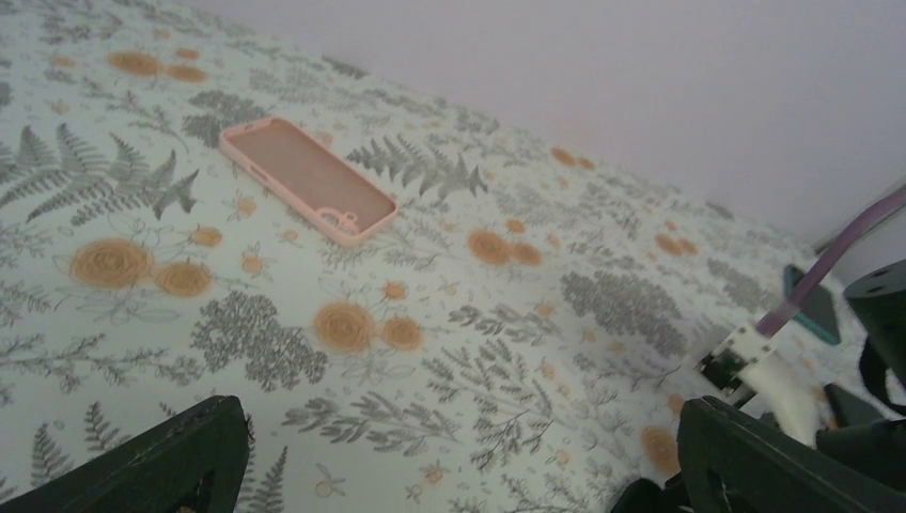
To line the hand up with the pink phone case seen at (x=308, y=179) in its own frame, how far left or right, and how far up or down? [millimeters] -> 132 mm left, 37 mm down
